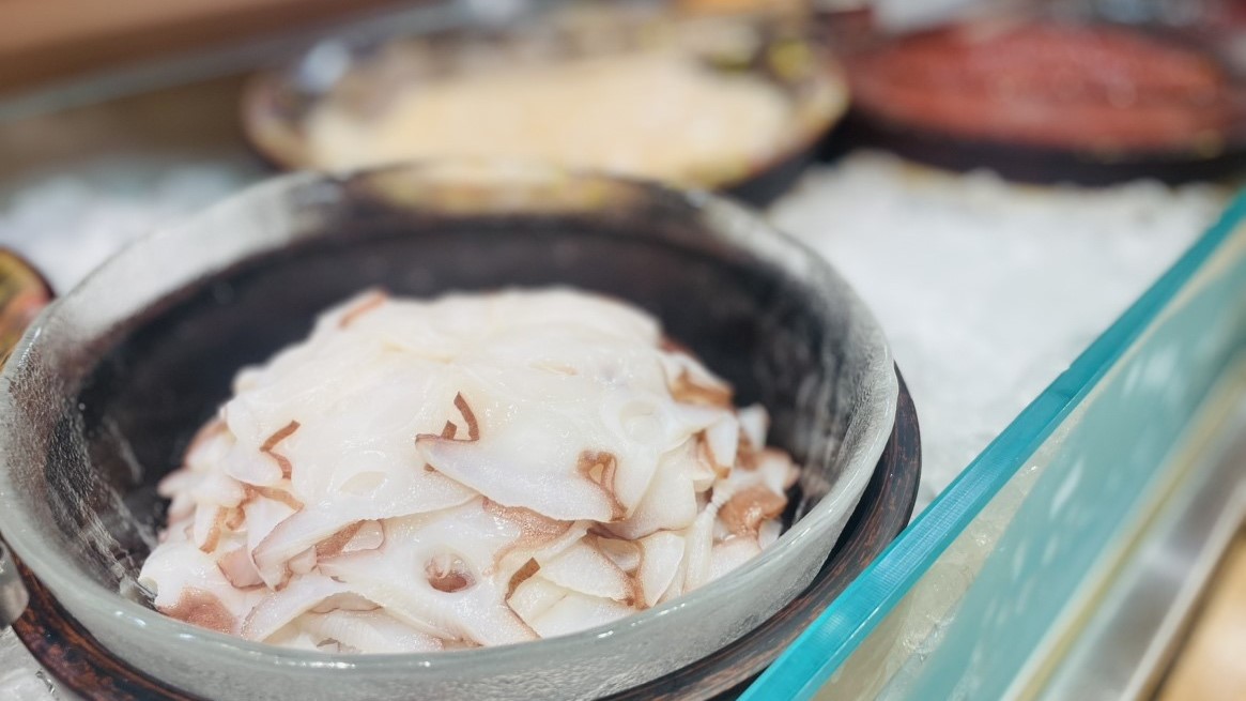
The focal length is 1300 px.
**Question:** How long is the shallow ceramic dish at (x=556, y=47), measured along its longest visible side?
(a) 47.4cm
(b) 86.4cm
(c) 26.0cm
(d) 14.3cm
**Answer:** (c)

